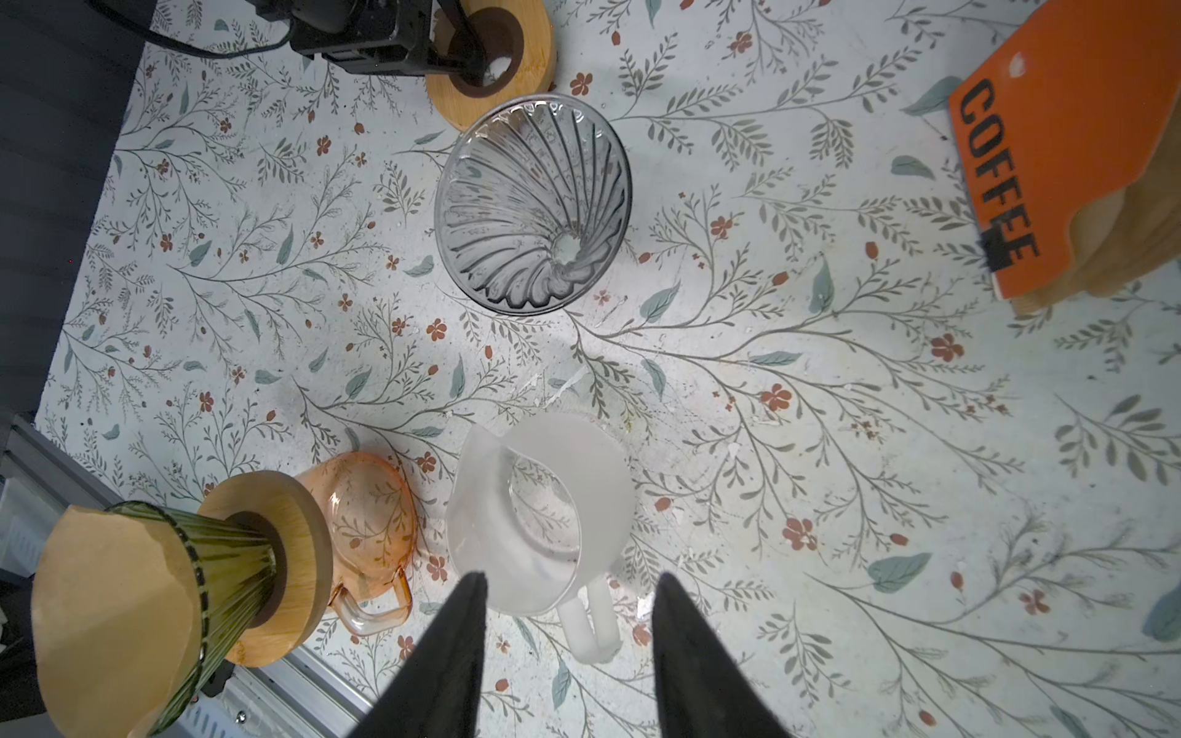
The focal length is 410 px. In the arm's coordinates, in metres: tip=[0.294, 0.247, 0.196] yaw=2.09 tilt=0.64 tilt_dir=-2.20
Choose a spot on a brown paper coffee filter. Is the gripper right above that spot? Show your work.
Brown paper coffee filter: at (108, 612)
Going straight down, the gripper lands at: (649, 471)
Gap right in the image ~ -0.181 m
Gap up in the image ~ -0.030 m
Image right, in the arm's axes = (cos(yaw), sin(yaw)) = (cos(2.09), sin(2.09)) = (-0.496, 0.868)
Image up, in the arm's axes = (-sin(yaw), cos(yaw)) = (-0.868, -0.496)
Move = gap right * image right + gap up * image up = -0.181 * (-0.496, 0.868) + (-0.030) * (-0.868, -0.496) = (0.116, -0.142) m
Goal = tip + move = (0.294, 0.247) + (0.116, -0.142) = (0.410, 0.105) m
Length of the move = sqrt(0.116**2 + (-0.142)**2) = 0.183 m
Lined up (within 0.02 m)? 0.183 >= 0.02, so no
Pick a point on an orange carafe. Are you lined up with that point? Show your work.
Orange carafe: at (365, 523)
Going straight down, the gripper lands at: (649, 471)
Gap right in the image ~ -0.223 m
Gap up in the image ~ -0.046 m
Image right, in the arm's axes = (cos(yaw), sin(yaw)) = (cos(2.09), sin(2.09)) = (-0.496, 0.868)
Image up, in the arm's axes = (-sin(yaw), cos(yaw)) = (-0.868, -0.496)
Move = gap right * image right + gap up * image up = -0.223 * (-0.496, 0.868) + (-0.046) * (-0.868, -0.496) = (0.151, -0.171) m
Goal = tip + move = (0.294, 0.247) + (0.151, -0.171) = (0.445, 0.076) m
Length of the move = sqrt(0.151**2 + (-0.171)**2) = 0.228 m
Lined up (within 0.02 m)? 0.228 >= 0.02, so no
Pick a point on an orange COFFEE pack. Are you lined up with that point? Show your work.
Orange COFFEE pack: at (1053, 159)
Going straight down, the gripper lands at: (649, 471)
Gap right in the image ~ 0.184 m
Gap up in the image ~ 0.139 m
Image right, in the arm's axes = (cos(yaw), sin(yaw)) = (cos(2.09), sin(2.09)) = (-0.496, 0.868)
Image up, in the arm's axes = (-sin(yaw), cos(yaw)) = (-0.868, -0.496)
Move = gap right * image right + gap up * image up = 0.184 * (-0.496, 0.868) + 0.139 * (-0.868, -0.496) = (-0.212, 0.091) m
Goal = tip + move = (0.294, 0.247) + (-0.212, 0.091) = (0.082, 0.338) m
Length of the move = sqrt((-0.212)**2 + 0.091**2) = 0.231 m
Lined up (within 0.02 m)? 0.231 >= 0.02, so no
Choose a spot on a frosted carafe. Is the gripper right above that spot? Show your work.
Frosted carafe: at (542, 511)
Going straight down, the gripper lands at: (649, 471)
Gap right in the image ~ -0.074 m
Gap up in the image ~ -0.028 m
Image right, in the arm's axes = (cos(yaw), sin(yaw)) = (cos(2.09), sin(2.09)) = (-0.496, 0.868)
Image up, in the arm's axes = (-sin(yaw), cos(yaw)) = (-0.868, -0.496)
Move = gap right * image right + gap up * image up = -0.074 * (-0.496, 0.868) + (-0.028) * (-0.868, -0.496) = (0.061, -0.050) m
Goal = tip + move = (0.294, 0.247) + (0.061, -0.050) = (0.355, 0.197) m
Length of the move = sqrt(0.061**2 + (-0.050)**2) = 0.079 m
Lined up (within 0.02 m)? 0.079 >= 0.02, so no
